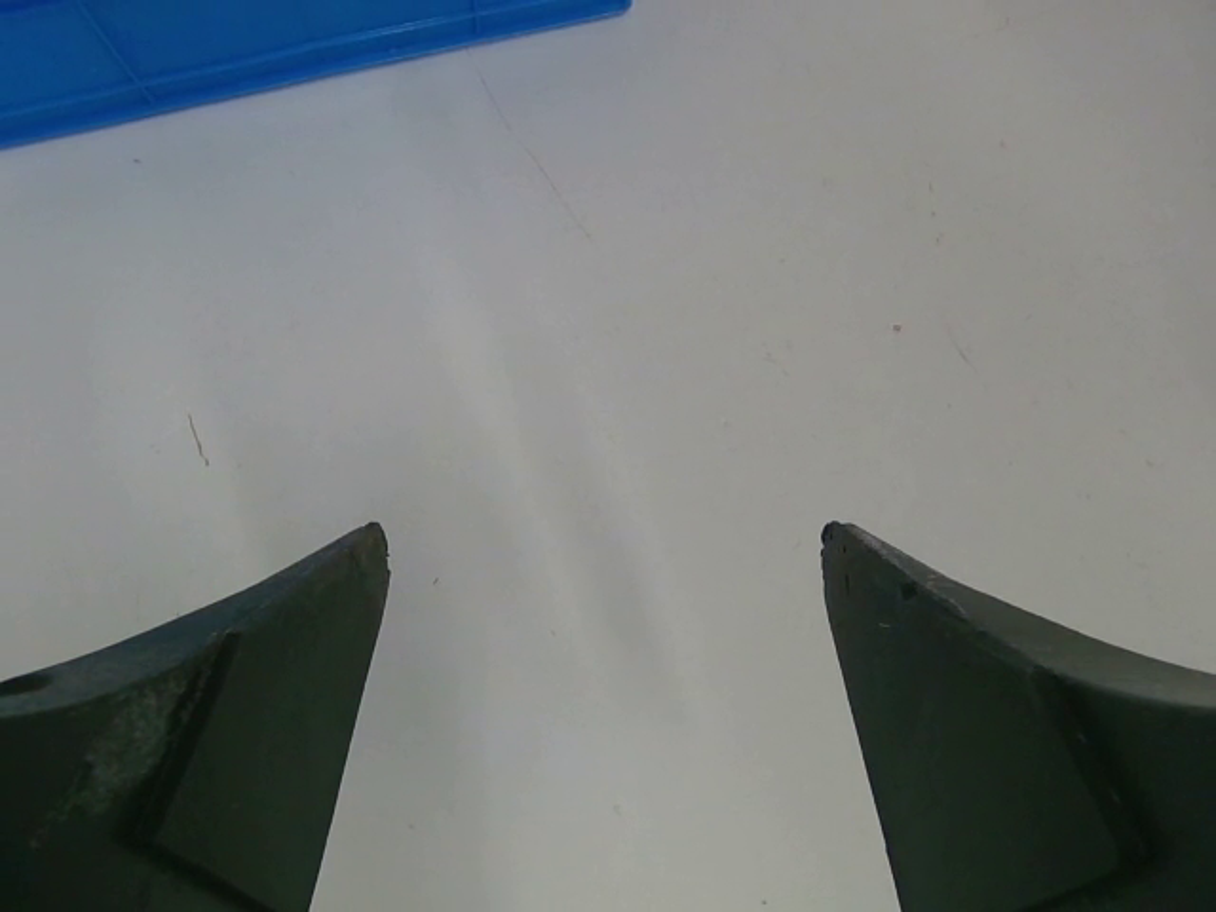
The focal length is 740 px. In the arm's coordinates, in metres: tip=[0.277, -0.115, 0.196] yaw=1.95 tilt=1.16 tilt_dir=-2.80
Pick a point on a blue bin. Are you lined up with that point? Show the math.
Blue bin: pixel (86, 65)
Going straight down, the gripper lands at: (576, 616)
Gap right in the image ≈ -0.222 m
Gap up in the image ≈ 0.236 m
Image right, in the arm's axes = (cos(yaw), sin(yaw)) = (cos(1.95), sin(1.95)) = (-0.370, 0.929)
Image up, in the arm's axes = (-sin(yaw), cos(yaw)) = (-0.929, -0.370)
Move = gap right · image right + gap up · image up = -0.222 · (-0.370, 0.929) + 0.236 · (-0.929, -0.370) = (-0.137, -0.294) m
New position = tip + move = (0.277, -0.115) + (-0.137, -0.294) = (0.140, -0.409) m
Distance to move = √((-0.137)² + (-0.294)²) = 0.324 m
Lined up (within 0.02 m)? 0.324 ≥ 0.02, so no
